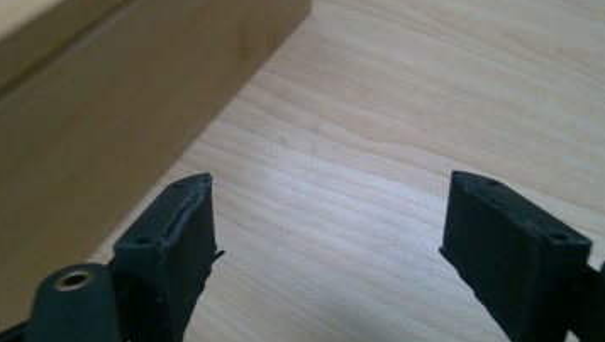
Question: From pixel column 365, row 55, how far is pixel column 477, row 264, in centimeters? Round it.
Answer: About 15 centimeters

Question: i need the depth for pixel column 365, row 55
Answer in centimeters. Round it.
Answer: About 21 centimeters

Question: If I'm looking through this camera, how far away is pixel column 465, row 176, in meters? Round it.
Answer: About 0.09 meters

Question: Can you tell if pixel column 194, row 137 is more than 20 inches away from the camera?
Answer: Nope

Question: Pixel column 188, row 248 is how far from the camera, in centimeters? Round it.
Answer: About 8 centimeters

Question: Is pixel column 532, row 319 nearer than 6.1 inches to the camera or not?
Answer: Yep

